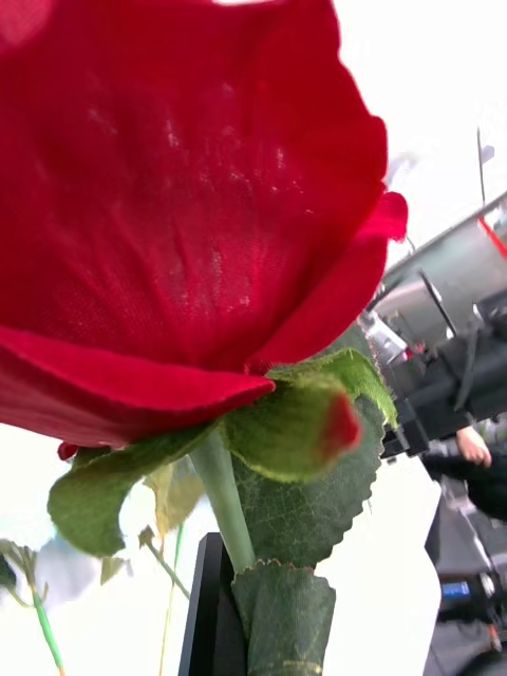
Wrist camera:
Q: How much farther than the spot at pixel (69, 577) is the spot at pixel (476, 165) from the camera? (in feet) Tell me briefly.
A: Depth difference is 8.6 ft.
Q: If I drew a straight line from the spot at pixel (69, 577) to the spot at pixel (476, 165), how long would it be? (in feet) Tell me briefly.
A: Somewhere around 11.3 ft.
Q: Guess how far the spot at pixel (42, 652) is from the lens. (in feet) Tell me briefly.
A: It's roughly 0.9 ft from the lens.
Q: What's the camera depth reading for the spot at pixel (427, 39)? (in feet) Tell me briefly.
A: Estimated at 7.6 ft.
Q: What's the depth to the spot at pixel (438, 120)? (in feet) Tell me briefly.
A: The spot at pixel (438, 120) sits about 8.7 ft away.
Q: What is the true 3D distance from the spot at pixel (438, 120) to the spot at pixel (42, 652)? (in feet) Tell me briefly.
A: Best guess: 10.4 ft.
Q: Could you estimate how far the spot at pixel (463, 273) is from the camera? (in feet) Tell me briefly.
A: That's 10.7 ft.
